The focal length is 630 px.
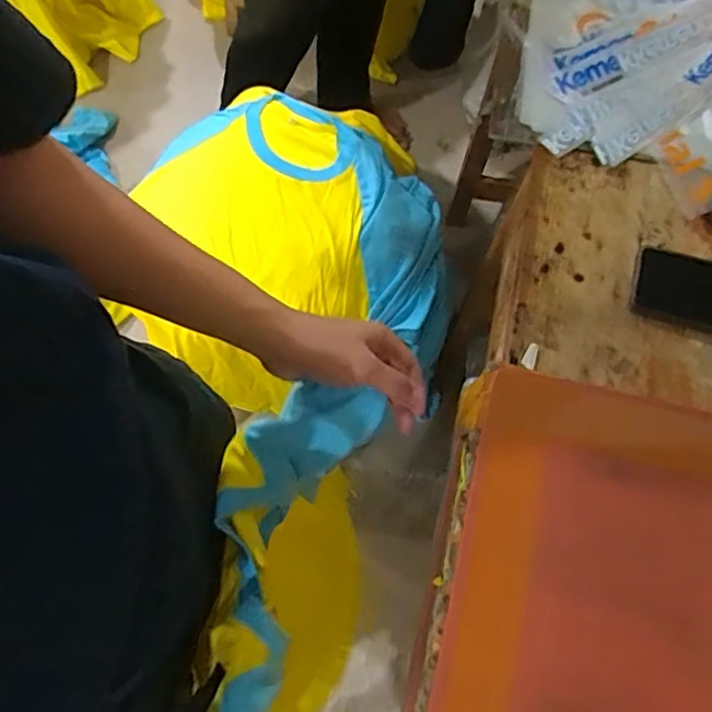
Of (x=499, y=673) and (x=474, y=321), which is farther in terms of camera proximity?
(x=474, y=321)

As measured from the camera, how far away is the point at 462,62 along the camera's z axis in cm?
168.2

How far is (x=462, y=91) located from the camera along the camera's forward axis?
165.9 cm

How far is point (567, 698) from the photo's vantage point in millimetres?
390

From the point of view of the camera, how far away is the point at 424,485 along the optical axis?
51.19 inches

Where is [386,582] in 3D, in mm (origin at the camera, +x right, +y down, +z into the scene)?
(61, 456, 1263)

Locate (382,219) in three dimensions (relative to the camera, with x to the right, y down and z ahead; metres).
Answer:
(0.037, -0.196, 0.910)

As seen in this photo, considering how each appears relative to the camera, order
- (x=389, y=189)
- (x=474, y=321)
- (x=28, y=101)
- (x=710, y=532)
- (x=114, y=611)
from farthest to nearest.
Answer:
(x=474, y=321), (x=389, y=189), (x=710, y=532), (x=114, y=611), (x=28, y=101)

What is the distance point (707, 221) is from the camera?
679 mm

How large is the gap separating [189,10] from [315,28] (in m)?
0.455

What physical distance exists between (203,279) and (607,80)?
0.545 metres

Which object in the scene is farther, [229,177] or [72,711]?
[229,177]

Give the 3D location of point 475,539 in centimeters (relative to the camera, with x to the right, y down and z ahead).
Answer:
(8.1, 12.6, 43.3)

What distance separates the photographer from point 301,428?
0.492m

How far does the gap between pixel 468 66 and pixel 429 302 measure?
38.89 inches

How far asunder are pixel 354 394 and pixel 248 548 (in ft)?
0.525

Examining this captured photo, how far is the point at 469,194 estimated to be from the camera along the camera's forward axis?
1467 millimetres

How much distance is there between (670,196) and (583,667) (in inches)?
19.85

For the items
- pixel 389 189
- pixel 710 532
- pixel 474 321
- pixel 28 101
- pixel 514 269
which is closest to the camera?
pixel 28 101

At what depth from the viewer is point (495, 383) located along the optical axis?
46.9 cm

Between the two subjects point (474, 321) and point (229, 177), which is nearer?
point (229, 177)

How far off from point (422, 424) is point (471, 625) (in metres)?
0.910

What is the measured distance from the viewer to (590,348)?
62.5 centimetres
